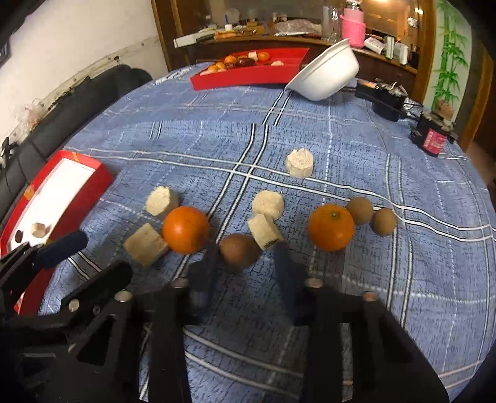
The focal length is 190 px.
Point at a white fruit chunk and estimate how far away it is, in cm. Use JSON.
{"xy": [298, 161], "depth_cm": 16.0}
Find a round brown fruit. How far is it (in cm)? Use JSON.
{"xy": [360, 209], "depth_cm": 12.3}
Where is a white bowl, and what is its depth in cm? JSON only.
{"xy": [331, 70], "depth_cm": 18.9}
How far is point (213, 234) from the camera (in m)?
0.143
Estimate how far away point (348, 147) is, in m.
0.175
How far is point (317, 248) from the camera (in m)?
0.127
